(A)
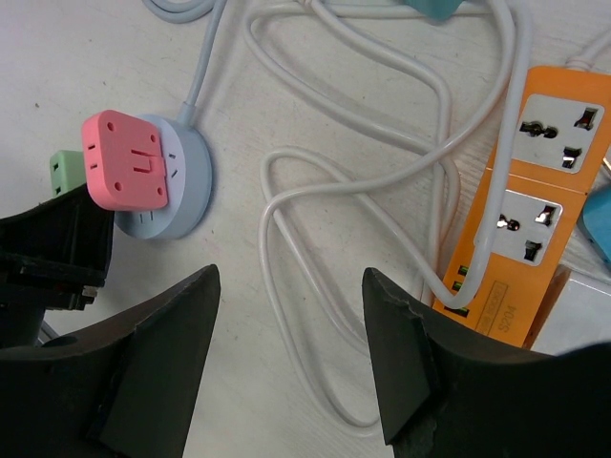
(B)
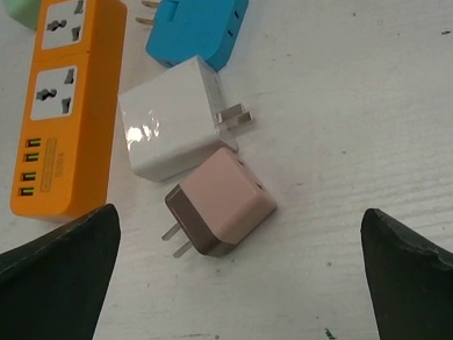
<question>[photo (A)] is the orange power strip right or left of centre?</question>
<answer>right</answer>
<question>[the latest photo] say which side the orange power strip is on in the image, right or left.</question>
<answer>left</answer>
